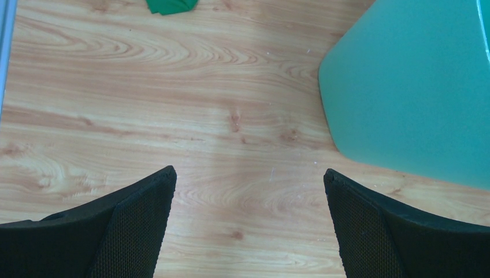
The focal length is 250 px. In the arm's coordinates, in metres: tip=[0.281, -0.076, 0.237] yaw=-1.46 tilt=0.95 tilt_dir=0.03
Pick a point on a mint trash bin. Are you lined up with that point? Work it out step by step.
Mint trash bin: pixel (404, 73)
Going straight down, the gripper lands at: (232, 164)
Gap right in the picture ≈ 0.125 m
Gap up in the picture ≈ 0.078 m
Picture right, in the arm's axes = (cos(yaw), sin(yaw)) = (cos(-1.46), sin(-1.46)) = (0.111, -0.994)
Picture up, in the arm's axes = (-sin(yaw), cos(yaw)) = (0.994, 0.111)
Move = gap right × picture right + gap up × picture up = 0.125 × (0.111, -0.994) + 0.078 × (0.994, 0.111) = (0.091, -0.116) m
Target = tip + move = (0.281, -0.076) + (0.091, -0.116) = (0.372, -0.192) m
Distance to move = √(0.091² + (-0.116)²) = 0.147 m
Lined up (within 0.02 m)? 0.147 ≥ 0.02, so no
